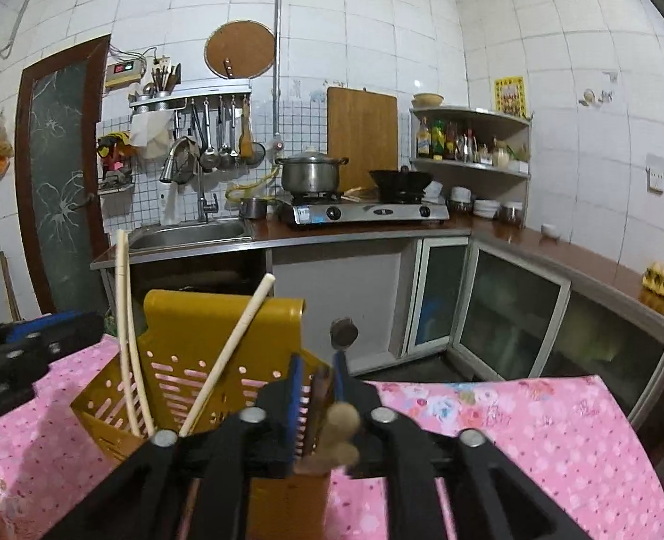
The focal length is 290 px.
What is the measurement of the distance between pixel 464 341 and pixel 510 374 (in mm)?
329

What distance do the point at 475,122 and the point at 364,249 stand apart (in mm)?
1149

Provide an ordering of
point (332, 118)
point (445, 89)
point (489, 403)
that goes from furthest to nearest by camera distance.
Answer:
1. point (445, 89)
2. point (332, 118)
3. point (489, 403)

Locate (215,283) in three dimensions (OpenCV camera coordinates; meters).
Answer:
(-0.416, 0.047, 0.979)

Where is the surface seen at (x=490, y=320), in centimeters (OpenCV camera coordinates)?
(73.9, 22.4, 119.6)

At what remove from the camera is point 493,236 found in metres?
1.111

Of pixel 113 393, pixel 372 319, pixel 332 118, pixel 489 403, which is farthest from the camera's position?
pixel 332 118

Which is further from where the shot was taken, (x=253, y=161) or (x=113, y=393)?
(x=253, y=161)

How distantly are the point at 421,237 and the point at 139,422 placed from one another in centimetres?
112.9

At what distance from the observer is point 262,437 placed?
0.225ft

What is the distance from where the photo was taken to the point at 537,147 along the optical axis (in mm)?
1254

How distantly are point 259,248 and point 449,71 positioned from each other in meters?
1.791

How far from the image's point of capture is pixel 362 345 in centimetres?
130.9

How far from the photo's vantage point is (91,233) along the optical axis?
3.732 ft

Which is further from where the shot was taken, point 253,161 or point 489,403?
point 253,161

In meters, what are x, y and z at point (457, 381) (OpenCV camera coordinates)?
(0.637, 0.548, 1.290)

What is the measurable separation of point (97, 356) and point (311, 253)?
79.7cm

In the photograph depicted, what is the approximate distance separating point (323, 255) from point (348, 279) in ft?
0.508

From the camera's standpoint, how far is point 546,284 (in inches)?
34.11

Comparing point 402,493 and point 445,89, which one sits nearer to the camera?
point 402,493

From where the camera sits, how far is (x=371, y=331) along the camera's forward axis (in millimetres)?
1295

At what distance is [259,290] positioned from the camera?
0.152 meters

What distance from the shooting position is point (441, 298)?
1.305 meters
